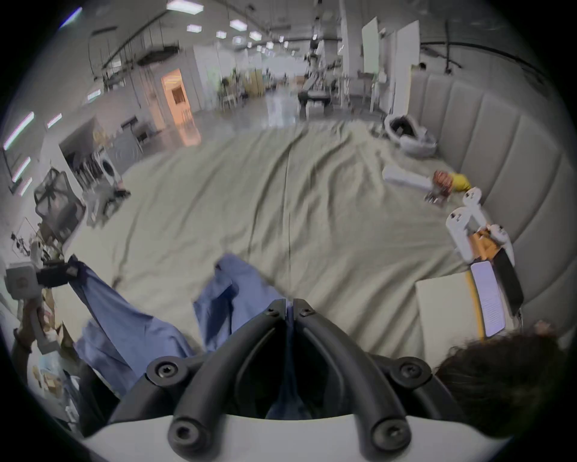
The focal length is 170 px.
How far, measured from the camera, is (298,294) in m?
0.25

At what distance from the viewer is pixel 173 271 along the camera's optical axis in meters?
0.29

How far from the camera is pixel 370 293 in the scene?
0.23 m

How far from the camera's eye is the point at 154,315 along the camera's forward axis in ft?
0.76

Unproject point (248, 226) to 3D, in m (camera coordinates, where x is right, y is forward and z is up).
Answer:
(-0.082, 0.343, 0.011)

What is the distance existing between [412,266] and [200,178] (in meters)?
0.62

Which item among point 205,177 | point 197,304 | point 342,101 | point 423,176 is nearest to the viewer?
point 197,304

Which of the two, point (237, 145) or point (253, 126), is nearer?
point (237, 145)

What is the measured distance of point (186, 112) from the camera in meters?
4.92

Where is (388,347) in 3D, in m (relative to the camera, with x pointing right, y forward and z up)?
(0.139, 0.176, -0.163)

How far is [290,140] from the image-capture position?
605 millimetres

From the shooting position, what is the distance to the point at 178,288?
0.27m

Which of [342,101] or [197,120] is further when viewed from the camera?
[197,120]

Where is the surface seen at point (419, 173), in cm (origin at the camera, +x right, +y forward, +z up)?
(39.9, 40.5, 17.8)

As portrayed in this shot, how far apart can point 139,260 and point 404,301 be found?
55.8 centimetres

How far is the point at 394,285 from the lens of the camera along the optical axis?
0.23m

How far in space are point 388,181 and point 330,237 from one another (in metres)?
0.25

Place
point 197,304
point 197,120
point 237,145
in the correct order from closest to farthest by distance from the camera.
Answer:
point 197,304
point 237,145
point 197,120

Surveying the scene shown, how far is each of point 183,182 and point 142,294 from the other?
400mm

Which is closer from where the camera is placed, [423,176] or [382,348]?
[382,348]

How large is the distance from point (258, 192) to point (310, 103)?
11.457 feet

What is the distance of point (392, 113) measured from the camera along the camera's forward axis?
2.25 metres

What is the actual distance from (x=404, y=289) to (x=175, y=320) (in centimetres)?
38.6
